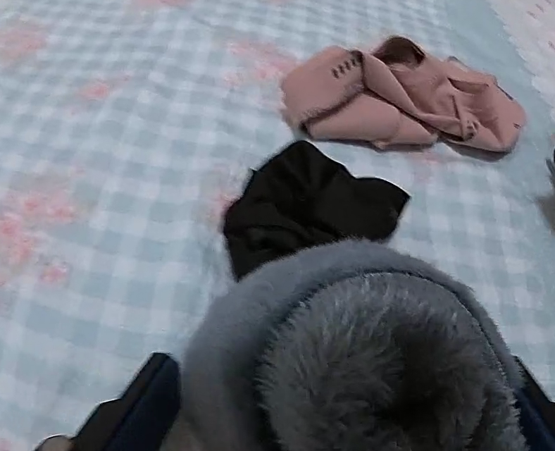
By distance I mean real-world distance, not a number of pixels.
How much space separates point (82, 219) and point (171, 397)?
0.274ft

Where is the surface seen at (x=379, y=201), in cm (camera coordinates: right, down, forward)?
(3.8, -0.9, 16.1)

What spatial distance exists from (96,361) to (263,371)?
74 millimetres

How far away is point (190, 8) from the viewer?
260mm

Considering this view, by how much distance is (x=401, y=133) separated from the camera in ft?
0.65

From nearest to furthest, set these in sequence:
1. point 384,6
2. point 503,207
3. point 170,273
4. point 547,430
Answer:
point 547,430 → point 170,273 → point 503,207 → point 384,6

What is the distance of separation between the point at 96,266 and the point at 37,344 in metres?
0.04

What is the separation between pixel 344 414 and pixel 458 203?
0.14 meters

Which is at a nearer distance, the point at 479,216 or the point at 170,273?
the point at 170,273

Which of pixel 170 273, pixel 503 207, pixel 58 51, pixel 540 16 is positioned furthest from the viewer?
pixel 540 16

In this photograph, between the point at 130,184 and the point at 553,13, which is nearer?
the point at 130,184

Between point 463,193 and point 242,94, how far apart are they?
4.66 inches

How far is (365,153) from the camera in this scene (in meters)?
0.20

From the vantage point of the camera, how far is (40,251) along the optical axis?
0.484 feet

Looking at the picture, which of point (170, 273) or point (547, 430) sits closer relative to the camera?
point (547, 430)

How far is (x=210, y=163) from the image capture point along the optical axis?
18.1cm

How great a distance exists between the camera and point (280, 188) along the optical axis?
0.15m

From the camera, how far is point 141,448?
0.282 feet

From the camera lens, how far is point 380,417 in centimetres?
7.5

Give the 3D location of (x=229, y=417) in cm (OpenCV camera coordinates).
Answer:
(-1.1, 4.1, 8.8)

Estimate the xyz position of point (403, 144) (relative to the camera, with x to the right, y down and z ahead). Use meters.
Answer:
(0.061, -0.040, 0.205)

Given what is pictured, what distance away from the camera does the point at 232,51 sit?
0.23 m

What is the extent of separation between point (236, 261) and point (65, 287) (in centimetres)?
6.3
